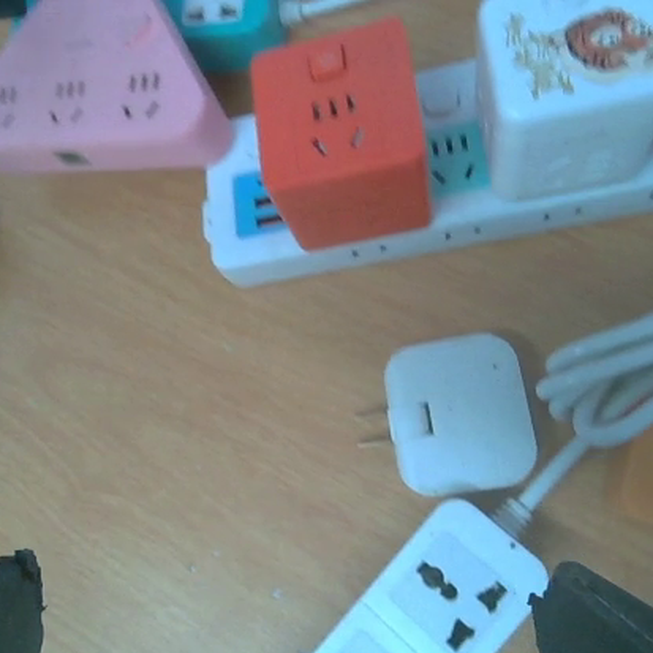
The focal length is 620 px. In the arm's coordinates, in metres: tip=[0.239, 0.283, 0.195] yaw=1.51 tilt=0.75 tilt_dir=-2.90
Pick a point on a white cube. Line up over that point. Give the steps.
White cube: at (579, 75)
Going straight down, the gripper lands at: (397, 562)
Offset right in the picture: about 0.072 m
Offset up in the picture: about 0.155 m
Picture right, in the arm's axes = (cos(yaw), sin(yaw)) = (cos(1.51), sin(1.51)) = (0.061, 0.998)
Picture up, in the arm's axes = (-sin(yaw), cos(yaw)) = (-0.998, 0.061)
Move = offset right * picture right + offset up * picture up = 0.072 * (0.061, 0.998) + 0.155 * (-0.998, 0.061) = (-0.150, 0.081) m
Target = tip + move = (0.239, 0.283) + (-0.150, 0.081) = (0.089, 0.364) m
Length of the move = sqrt((-0.150)^2 + 0.081^2) = 0.170 m
Lined up to begin with (within 0.02 m)? 0.170 >= 0.02, so no
